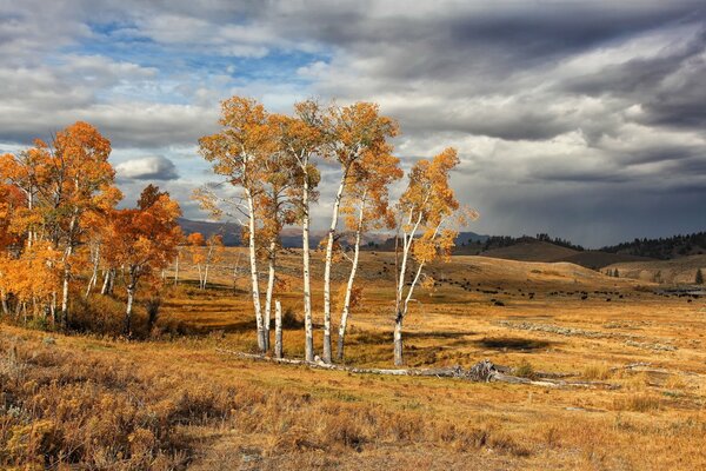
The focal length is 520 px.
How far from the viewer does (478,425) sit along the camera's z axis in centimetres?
1705

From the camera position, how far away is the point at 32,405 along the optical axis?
1155 cm

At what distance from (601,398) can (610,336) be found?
39.6 m

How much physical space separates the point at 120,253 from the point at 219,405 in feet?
111

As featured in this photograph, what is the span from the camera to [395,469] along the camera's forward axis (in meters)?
11.1

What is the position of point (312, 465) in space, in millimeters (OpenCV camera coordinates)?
(-857, 4854, 10945)

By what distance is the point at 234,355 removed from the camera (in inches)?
1409

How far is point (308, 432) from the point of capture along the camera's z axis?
12.8 m

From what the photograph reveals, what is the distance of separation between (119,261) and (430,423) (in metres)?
37.4

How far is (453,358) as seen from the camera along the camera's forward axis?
136 ft

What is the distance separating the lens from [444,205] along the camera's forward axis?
37094mm

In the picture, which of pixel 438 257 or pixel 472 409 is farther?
pixel 438 257

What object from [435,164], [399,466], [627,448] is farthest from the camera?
[435,164]

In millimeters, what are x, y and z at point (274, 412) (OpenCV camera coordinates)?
(-2205, 4990, 14617)

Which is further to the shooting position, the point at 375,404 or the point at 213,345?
the point at 213,345

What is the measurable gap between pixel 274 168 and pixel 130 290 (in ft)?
59.9

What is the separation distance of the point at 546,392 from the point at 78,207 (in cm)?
3429

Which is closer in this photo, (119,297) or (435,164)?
(435,164)

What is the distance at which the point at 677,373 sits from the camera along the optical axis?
1364 inches

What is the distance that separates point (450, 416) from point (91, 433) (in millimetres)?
12543

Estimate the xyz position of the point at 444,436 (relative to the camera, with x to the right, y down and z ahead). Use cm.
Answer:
(252, 555, 1434)

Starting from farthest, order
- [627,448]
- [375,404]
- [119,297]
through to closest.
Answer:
1. [119,297]
2. [375,404]
3. [627,448]

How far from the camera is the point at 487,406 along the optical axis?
22.5 meters
